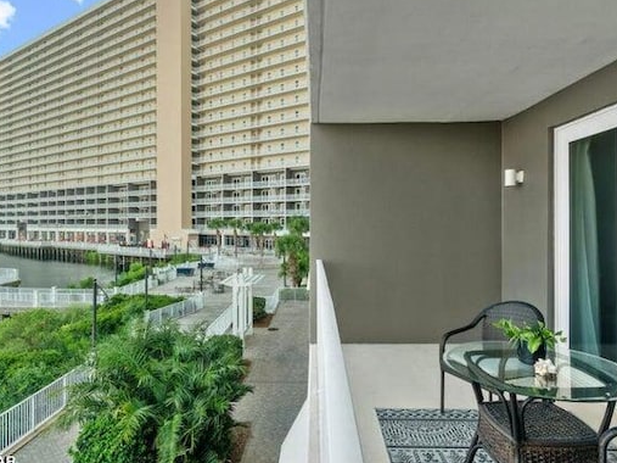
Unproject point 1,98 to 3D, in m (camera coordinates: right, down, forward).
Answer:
(-41.36, -18.02, 58.80)

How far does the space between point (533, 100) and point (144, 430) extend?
16.4ft

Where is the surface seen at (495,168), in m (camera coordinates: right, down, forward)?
(1.76, -0.59, 4.04)

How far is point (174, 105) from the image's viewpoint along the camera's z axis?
138ft

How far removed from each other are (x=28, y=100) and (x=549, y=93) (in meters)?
67.7

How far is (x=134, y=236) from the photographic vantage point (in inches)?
1750

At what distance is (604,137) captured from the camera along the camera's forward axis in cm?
274

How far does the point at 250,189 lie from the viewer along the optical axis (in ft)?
130

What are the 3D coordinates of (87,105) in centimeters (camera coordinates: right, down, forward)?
(-2622, -1496, 5152)

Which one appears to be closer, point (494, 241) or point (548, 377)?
point (548, 377)

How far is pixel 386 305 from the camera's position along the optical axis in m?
4.13

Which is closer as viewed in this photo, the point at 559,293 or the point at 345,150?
the point at 559,293

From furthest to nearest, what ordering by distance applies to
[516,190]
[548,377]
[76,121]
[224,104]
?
[76,121], [224,104], [516,190], [548,377]

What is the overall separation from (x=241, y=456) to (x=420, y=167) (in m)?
4.19

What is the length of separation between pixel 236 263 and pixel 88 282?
8.12 m

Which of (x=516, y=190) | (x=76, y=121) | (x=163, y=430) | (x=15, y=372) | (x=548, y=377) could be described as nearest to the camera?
(x=548, y=377)

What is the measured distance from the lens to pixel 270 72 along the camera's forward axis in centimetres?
4004

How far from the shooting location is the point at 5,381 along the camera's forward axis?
9.74 metres

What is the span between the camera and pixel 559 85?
294 cm

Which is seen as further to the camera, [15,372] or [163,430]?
[15,372]

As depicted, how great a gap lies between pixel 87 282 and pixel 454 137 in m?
22.5

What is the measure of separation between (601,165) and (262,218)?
3626 cm

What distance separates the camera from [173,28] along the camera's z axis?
42.8 m
